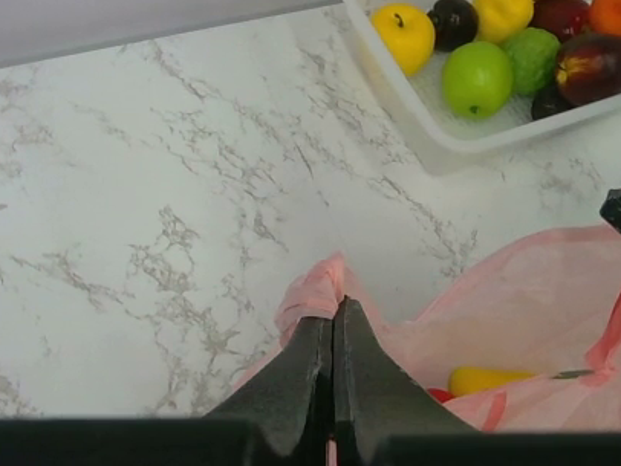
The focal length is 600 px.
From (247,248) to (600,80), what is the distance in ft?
1.28

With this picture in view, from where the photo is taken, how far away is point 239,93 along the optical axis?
67.1cm

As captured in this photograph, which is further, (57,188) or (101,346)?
(57,188)

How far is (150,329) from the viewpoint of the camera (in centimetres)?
53.5

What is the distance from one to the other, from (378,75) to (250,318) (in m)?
0.30

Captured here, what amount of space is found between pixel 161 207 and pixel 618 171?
51.5cm

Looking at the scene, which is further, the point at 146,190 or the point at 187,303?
the point at 146,190

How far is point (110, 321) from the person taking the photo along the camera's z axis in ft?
1.75

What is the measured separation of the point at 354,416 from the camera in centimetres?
8.0

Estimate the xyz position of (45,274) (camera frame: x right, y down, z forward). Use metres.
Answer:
(-0.238, 0.037, 0.549)

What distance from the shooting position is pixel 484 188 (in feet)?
2.13

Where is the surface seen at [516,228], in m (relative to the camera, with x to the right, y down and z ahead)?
(0.219, -0.005, 0.629)

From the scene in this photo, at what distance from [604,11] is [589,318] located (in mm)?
451

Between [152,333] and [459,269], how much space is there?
0.30 m

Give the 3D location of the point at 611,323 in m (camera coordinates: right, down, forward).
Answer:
(0.165, 0.050, 0.320)

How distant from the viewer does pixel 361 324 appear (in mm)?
127

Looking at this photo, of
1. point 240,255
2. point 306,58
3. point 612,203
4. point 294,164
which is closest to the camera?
point 612,203

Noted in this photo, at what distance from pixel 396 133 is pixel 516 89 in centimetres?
15.2

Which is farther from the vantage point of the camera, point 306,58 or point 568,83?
point 306,58

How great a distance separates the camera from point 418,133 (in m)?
0.61

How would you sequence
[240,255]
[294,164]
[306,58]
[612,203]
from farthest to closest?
[306,58]
[294,164]
[240,255]
[612,203]

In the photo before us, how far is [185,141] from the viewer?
2.077 ft

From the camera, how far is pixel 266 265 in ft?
1.89
